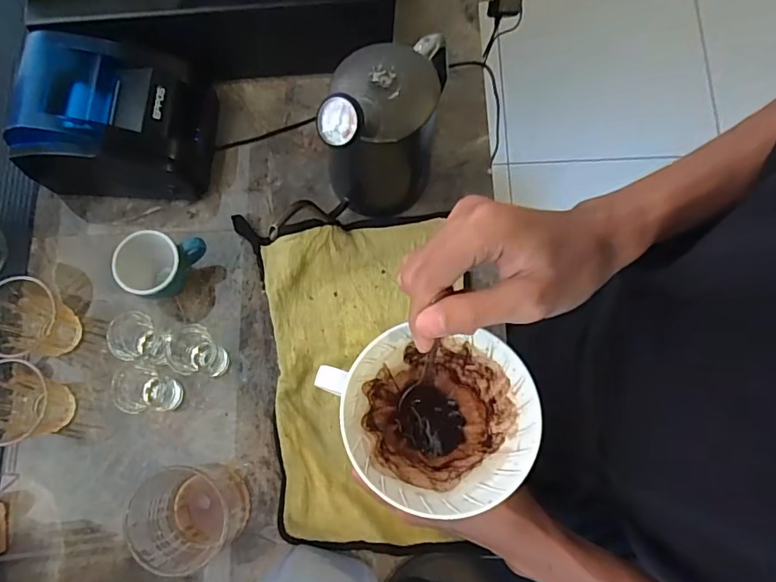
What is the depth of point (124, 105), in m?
0.452
